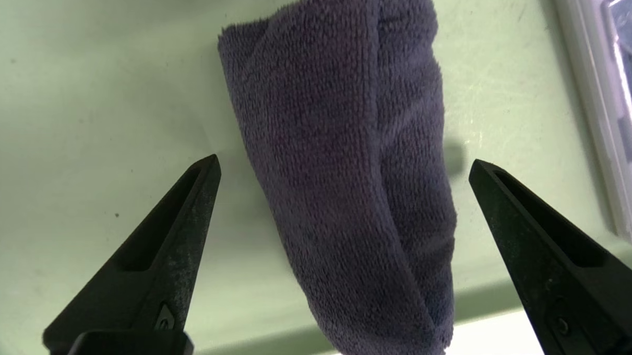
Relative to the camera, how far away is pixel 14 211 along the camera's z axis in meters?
0.137

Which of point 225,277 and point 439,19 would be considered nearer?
point 439,19

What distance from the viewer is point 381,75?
8.1cm

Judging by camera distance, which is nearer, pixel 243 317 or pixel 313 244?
pixel 313 244

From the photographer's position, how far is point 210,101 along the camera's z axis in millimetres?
123

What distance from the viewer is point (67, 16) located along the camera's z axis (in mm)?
113

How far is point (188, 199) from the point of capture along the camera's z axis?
9.5cm

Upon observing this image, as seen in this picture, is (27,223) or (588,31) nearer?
(588,31)

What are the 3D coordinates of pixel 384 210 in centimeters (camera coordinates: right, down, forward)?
(1.8, 0.8, 8.7)

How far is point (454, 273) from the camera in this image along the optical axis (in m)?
0.150

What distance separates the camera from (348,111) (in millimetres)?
80

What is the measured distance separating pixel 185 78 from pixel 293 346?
0.130 metres

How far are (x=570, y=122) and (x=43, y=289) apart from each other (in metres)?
0.232

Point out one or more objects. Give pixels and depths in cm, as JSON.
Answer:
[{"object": "folded dark grey cloth", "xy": [350, 198], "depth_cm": 8.5}]

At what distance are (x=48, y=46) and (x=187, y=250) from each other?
9.1 centimetres

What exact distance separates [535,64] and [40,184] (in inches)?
7.65

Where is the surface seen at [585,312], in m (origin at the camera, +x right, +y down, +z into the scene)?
(0.056, 0.028, 0.068)

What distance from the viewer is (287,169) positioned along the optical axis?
3.55 inches
